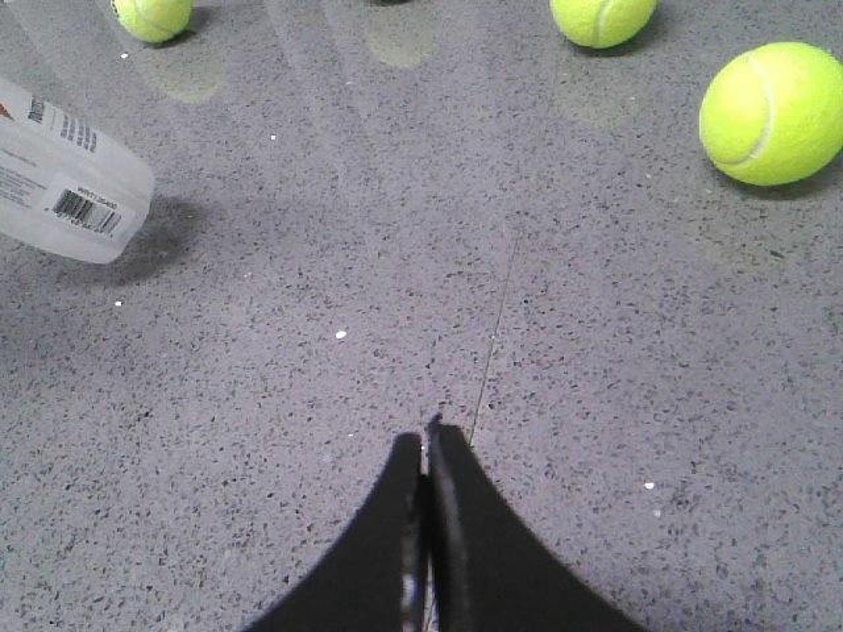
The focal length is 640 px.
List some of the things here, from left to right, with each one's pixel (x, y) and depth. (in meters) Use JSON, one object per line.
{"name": "white bottle", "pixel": [69, 188], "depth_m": 0.329}
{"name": "yellow-green tennis ball", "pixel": [773, 115], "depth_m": 0.292}

